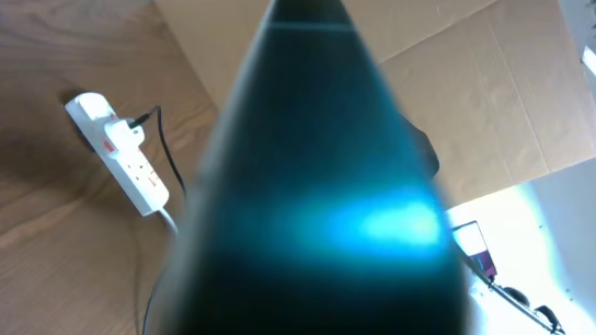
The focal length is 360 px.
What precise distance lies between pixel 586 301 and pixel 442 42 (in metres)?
4.185

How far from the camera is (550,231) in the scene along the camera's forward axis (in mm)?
3444

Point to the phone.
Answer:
[314, 191]

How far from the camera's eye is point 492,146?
83.1cm

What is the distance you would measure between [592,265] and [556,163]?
3639mm

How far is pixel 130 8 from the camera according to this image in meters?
0.783

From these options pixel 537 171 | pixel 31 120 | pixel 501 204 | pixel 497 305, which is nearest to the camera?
pixel 497 305

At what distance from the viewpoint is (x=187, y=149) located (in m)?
0.754

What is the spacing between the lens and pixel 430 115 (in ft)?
2.757

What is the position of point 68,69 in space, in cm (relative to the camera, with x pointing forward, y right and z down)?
(55.3, -36.2, -15.5)

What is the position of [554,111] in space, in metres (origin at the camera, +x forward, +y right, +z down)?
(0.773, 0.560, -0.123)

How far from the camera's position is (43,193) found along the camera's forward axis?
436 millimetres

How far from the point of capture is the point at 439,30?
77.1cm

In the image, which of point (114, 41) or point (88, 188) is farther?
point (114, 41)

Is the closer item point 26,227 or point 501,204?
point 26,227

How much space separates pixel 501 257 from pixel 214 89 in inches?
141.89

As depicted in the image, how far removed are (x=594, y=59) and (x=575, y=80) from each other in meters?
2.765

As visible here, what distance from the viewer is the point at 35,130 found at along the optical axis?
18.17 inches
